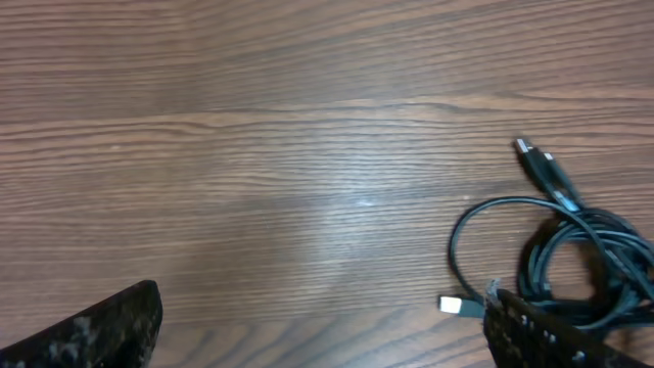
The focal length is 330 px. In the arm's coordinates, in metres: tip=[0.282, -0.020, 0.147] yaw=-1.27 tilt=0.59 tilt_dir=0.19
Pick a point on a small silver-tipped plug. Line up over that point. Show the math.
Small silver-tipped plug: at (456, 305)
Where the gripper would land: (311, 257)
Offset right in the image ≈ 0.106 m
Offset up in the image ≈ -0.034 m
Image right, in the arm's axes = (cos(yaw), sin(yaw)) = (cos(-1.27), sin(-1.27)) = (0.296, -0.955)
Image up, in the arm's axes = (-sin(yaw), cos(yaw)) = (0.955, 0.296)
Move = offset right · image right + offset up · image up = 0.106 · (0.296, -0.955) + (-0.034) · (0.955, 0.296) = (-0.001, -0.111) m
Target = tip + move = (0.282, -0.020) + (-0.001, -0.111) = (0.281, -0.131) m
Length of the move = √((-0.001)² + (-0.111)²) = 0.111 m
Lined up already (within 0.02 m)? 0.111 ≥ 0.02, so no
